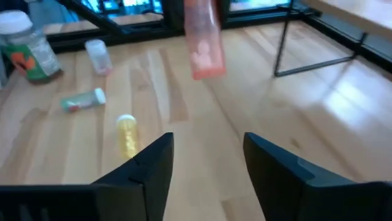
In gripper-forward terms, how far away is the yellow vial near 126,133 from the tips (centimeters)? about 15.4 centimeters
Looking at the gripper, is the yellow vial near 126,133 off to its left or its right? left
